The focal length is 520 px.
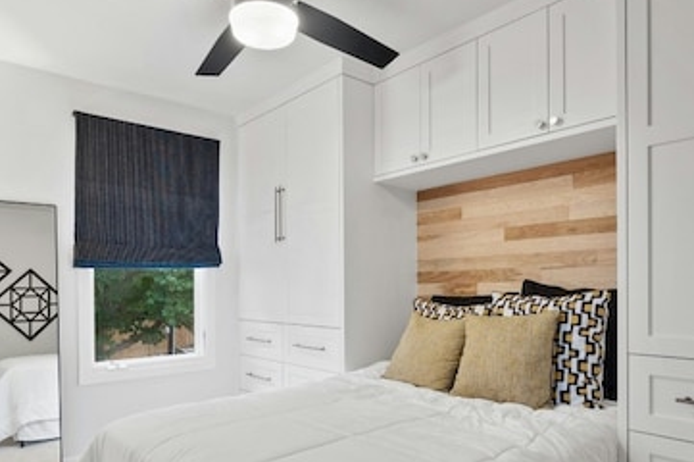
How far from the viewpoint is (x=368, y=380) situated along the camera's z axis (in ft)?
8.52

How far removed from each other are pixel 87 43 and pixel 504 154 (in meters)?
2.32

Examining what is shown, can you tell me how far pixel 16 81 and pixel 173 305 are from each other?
1713 millimetres

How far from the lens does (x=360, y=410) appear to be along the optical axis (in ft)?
6.71

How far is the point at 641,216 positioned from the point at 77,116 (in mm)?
3226

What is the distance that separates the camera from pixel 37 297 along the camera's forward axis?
10.3 feet

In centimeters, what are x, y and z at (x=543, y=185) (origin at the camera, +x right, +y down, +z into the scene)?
(105, -23, 287)

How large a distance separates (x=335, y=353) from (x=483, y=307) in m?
0.94

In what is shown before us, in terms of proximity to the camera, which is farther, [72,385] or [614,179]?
[72,385]

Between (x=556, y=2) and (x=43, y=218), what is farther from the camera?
(x=43, y=218)

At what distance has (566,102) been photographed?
2.41 meters

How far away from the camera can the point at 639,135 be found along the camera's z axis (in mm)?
1960

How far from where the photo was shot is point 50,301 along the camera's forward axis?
3186 millimetres

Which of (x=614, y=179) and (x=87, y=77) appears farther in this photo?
(x=87, y=77)

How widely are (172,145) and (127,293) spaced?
43.1 inches

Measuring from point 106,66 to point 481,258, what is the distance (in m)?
2.53

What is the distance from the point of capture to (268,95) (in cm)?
378

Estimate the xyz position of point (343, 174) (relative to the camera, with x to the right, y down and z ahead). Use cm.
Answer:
(-3, -32, 315)

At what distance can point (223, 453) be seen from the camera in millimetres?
1541

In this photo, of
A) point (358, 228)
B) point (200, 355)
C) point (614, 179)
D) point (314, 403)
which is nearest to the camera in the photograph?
point (314, 403)

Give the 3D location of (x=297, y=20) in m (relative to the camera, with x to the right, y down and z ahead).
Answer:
(-0.19, -0.78, 2.09)

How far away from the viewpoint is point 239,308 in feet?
13.2

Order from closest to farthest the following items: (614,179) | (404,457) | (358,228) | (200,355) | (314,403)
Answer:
1. (404,457)
2. (314,403)
3. (614,179)
4. (358,228)
5. (200,355)
